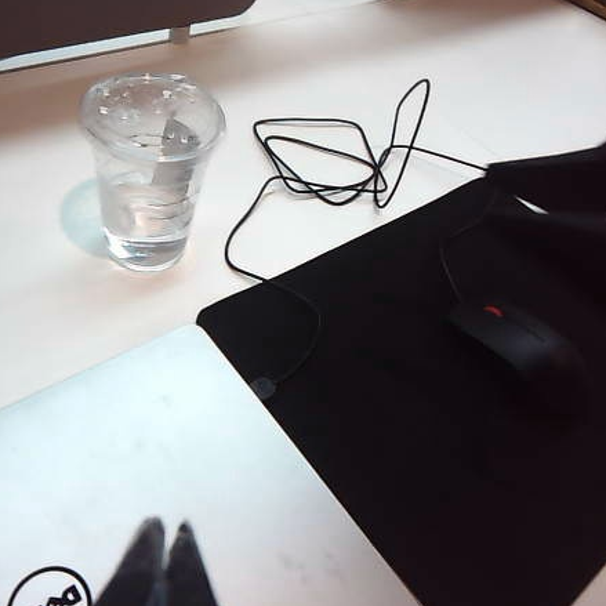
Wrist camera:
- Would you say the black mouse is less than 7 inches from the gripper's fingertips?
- No
